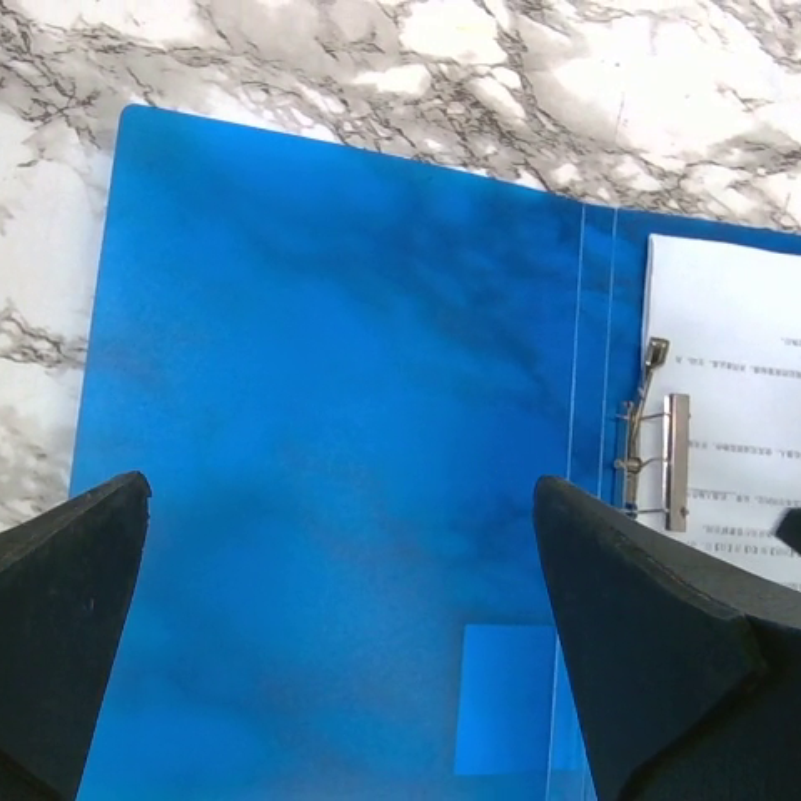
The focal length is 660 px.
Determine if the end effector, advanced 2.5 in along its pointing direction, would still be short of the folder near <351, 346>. Yes
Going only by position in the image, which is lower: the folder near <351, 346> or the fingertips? The fingertips
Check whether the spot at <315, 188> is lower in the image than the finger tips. No
